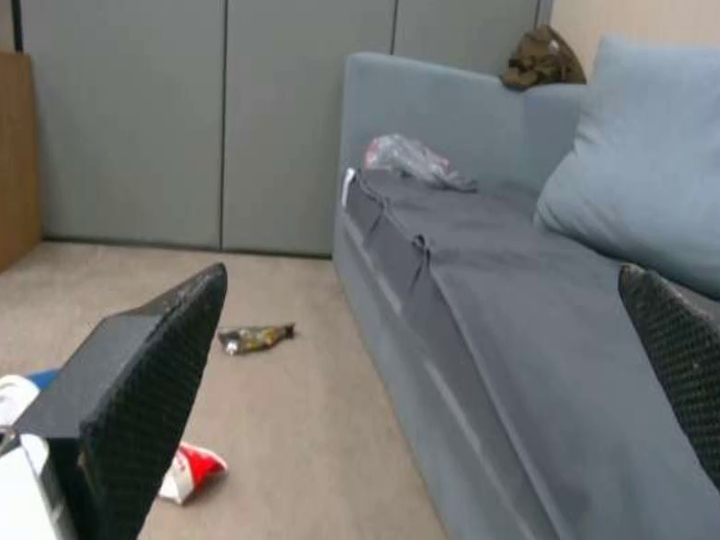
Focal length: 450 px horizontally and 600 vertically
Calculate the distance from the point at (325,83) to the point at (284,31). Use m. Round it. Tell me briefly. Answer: Best guess: 0.2 meters.
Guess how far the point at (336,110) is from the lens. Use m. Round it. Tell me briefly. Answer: 1.5 meters, roughly.
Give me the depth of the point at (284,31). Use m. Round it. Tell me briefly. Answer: The point at (284,31) sits about 1.5 meters away.
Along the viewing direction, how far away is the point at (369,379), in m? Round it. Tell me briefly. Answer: It's roughly 1.0 meters from the lens.
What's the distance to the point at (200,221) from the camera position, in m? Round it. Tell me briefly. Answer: The camera is 1.5 meters from the point at (200,221).
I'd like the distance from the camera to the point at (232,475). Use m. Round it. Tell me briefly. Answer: Maybe 0.7 meters.
